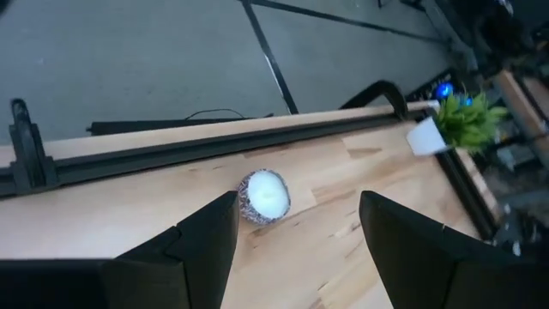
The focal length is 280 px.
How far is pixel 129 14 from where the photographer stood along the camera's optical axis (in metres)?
1.409

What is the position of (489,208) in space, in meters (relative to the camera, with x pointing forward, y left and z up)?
(0.661, -0.513, -0.123)

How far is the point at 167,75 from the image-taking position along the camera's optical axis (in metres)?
1.370

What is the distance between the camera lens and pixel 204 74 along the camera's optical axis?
1498 millimetres

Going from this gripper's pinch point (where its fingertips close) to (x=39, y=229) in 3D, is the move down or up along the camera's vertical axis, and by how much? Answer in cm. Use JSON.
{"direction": "down", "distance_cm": 3.9}

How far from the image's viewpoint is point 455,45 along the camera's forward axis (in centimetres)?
393.3

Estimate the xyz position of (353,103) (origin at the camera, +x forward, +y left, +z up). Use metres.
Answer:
(0.646, -0.180, 0.124)

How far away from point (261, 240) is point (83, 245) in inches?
6.77

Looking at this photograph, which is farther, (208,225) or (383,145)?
(383,145)

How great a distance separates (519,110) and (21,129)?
195.1cm

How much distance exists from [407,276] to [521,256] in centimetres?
71.2

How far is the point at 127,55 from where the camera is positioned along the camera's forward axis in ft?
4.269

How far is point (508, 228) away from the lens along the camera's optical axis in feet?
2.086

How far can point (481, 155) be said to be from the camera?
2410 mm

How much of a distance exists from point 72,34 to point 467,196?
1579 millimetres

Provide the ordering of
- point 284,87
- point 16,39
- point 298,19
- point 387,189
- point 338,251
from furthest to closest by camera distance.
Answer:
point 298,19
point 284,87
point 16,39
point 387,189
point 338,251

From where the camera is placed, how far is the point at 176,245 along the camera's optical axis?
0.064 m

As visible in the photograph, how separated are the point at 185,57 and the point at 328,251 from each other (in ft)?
4.601

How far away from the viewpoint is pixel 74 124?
105.6 centimetres

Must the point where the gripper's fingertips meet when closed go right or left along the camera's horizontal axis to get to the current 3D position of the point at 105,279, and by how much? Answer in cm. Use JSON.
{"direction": "left", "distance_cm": 3.2}

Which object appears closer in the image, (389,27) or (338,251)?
(338,251)

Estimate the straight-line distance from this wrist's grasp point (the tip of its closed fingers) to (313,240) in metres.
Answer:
0.271

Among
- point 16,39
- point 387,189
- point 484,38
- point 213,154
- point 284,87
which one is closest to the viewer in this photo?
point 213,154

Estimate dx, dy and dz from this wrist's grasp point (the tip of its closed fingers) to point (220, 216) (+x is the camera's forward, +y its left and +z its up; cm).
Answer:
(-2.8, 2.7, 0.2)

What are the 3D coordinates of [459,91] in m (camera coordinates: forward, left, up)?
(2.161, -1.438, 0.515)

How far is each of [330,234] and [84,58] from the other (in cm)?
132.2

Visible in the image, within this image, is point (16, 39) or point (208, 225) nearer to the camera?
point (208, 225)
